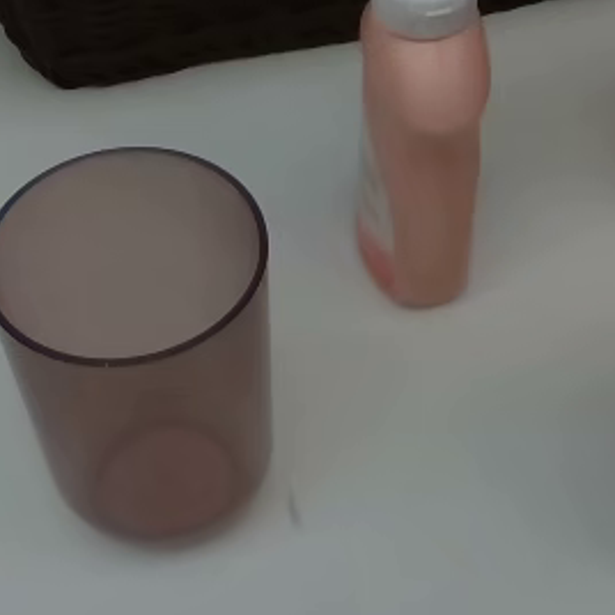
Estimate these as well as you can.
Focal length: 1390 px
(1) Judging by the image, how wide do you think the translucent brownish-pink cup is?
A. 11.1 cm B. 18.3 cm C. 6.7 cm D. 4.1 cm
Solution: C
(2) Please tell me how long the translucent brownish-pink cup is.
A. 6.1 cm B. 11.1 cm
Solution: B
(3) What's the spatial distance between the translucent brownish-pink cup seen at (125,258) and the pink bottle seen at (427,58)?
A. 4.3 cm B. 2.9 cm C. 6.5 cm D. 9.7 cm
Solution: D
